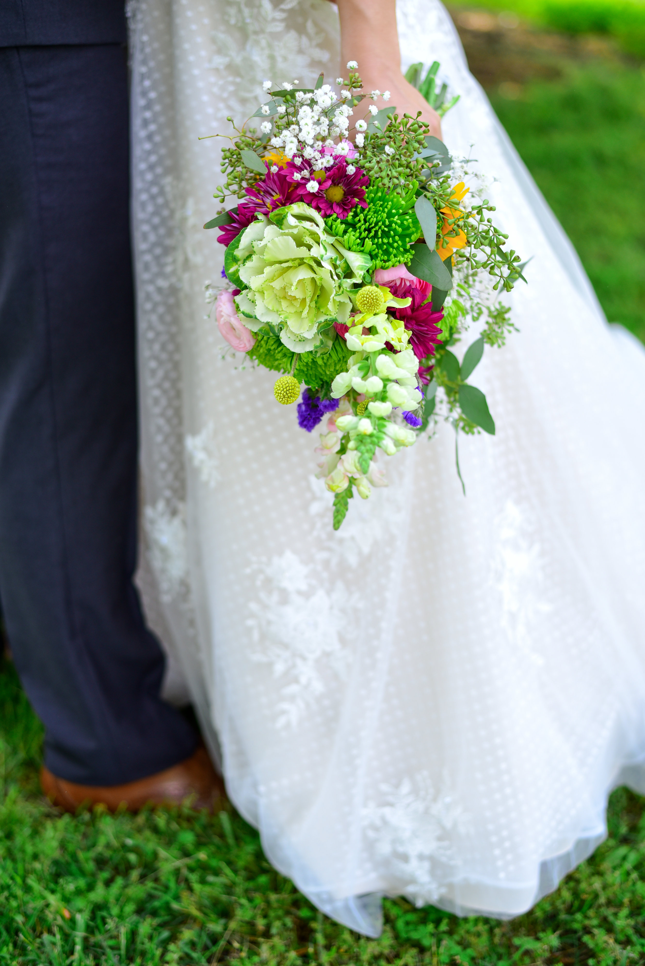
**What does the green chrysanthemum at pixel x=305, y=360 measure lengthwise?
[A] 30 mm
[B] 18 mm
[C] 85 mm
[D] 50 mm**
[C] 85 mm

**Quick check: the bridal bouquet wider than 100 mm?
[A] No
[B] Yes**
[B] Yes

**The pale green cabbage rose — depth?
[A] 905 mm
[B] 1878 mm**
[A] 905 mm

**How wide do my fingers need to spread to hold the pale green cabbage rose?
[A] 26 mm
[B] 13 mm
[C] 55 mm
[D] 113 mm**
[D] 113 mm

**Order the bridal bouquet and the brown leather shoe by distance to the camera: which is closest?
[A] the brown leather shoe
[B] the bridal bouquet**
[B] the bridal bouquet

